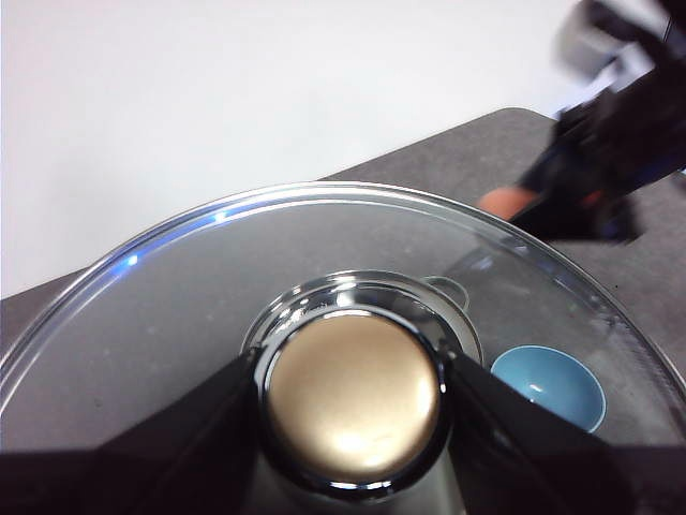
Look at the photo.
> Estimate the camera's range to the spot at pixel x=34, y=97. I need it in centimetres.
Approximately 64.9 cm.
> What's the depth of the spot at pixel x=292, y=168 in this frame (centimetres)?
Approximately 94.7 cm.
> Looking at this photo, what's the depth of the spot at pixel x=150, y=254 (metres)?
Approximately 0.180 m.
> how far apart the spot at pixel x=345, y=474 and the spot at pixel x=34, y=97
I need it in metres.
Approximately 0.743 m.
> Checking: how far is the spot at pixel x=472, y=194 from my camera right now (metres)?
Approximately 0.911 m.
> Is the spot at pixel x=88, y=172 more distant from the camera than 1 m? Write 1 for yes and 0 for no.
0
